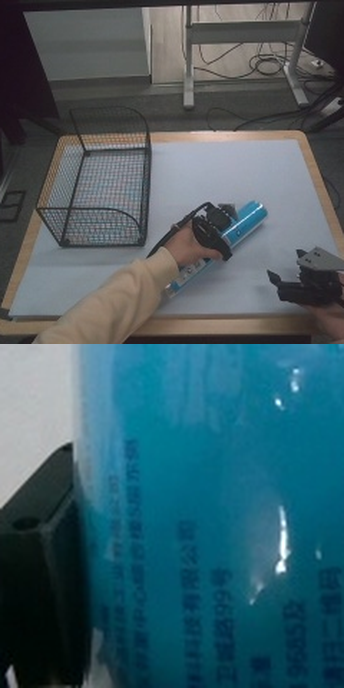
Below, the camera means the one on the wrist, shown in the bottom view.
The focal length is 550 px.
<question>What's the distance from my viewpoint to point (157, 588)?</question>
<answer>70 mm</answer>
<question>Depth check: which is nearer the camera, point (71, 517) or point (249, 545)?</question>
<answer>Point (249, 545)</answer>
<question>What is the depth value of the tube located at (272, 474)?</question>
<answer>63 mm</answer>
<question>how far away is point (198, 671) from the camera in this shot</question>
<answer>68 mm</answer>
